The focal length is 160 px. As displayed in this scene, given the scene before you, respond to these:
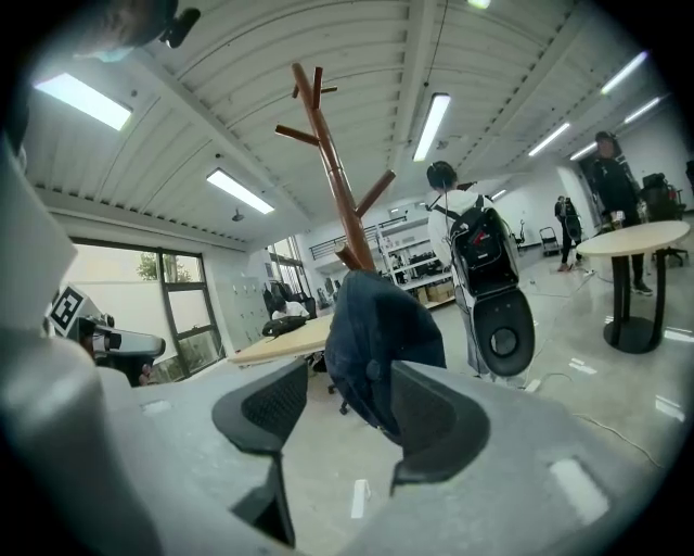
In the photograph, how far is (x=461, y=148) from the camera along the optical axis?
2.351 metres

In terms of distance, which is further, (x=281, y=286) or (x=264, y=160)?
(x=281, y=286)

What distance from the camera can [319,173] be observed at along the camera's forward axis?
2394 mm

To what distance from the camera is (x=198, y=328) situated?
7.632ft

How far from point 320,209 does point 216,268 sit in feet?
8.590

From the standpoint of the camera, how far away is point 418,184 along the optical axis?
3.531 metres

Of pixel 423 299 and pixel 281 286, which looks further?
pixel 281 286

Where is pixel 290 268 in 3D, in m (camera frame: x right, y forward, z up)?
(-1.787, 4.757, 0.311)

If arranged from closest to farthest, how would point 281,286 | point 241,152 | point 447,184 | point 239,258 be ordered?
1. point 447,184
2. point 241,152
3. point 239,258
4. point 281,286

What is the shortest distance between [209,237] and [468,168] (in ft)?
19.090

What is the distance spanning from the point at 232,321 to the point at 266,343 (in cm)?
197.7

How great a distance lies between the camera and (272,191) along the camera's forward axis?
2.375 m

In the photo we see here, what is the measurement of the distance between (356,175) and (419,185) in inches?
72.19

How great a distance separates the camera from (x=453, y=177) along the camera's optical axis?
2.724 feet

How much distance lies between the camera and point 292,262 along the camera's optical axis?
188.47 inches

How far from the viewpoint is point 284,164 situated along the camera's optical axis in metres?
1.940

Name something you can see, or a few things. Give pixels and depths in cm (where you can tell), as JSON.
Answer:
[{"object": "cap", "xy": [380, 332]}, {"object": "rack", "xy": [334, 179], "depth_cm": 25.1}]

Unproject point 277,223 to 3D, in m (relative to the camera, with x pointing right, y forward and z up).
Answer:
(-1.685, 3.526, 1.300)
